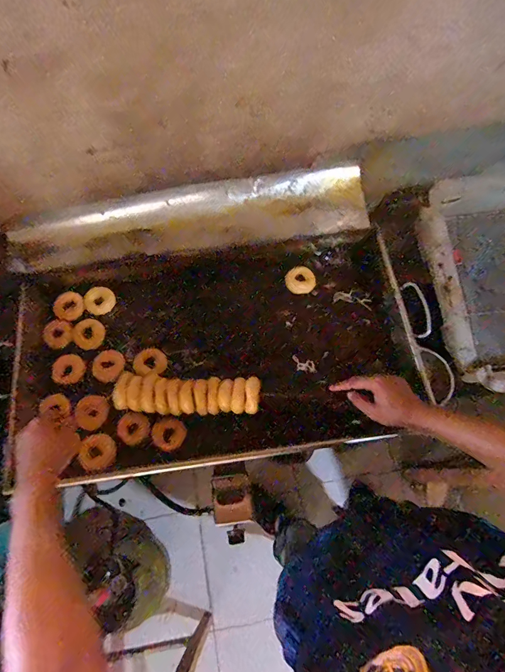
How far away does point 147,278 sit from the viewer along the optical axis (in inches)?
36.60

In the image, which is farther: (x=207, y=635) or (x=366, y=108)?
(x=207, y=635)

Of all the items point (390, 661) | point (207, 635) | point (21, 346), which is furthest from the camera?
point (207, 635)

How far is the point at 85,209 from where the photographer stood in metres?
0.818

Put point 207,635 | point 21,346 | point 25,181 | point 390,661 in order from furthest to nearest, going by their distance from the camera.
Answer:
point 207,635 → point 21,346 → point 25,181 → point 390,661

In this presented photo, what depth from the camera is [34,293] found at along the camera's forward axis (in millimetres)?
857

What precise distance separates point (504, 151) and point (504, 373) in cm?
47.9

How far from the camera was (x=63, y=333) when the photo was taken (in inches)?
34.68

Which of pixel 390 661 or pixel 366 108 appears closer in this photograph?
pixel 390 661

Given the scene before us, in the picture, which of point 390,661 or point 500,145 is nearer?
point 390,661

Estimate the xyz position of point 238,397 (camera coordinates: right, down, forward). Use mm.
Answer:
(-29, 122, 728)

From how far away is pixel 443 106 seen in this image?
0.708m

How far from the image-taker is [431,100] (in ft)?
2.335

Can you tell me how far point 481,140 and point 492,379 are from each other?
52.0 cm

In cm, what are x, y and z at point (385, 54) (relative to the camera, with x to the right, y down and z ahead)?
(23.9, -50.5, 65.5)

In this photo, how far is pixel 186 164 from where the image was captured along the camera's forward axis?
811mm

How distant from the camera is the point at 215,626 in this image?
51.36 inches

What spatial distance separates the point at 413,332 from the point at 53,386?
0.814 meters

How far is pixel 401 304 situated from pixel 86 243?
0.735m

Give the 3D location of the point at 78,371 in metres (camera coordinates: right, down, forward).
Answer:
(-0.406, 0.082, 0.844)

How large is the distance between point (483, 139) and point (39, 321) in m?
1.091

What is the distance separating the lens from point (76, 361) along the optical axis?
0.847 meters

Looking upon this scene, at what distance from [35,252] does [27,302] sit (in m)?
0.119
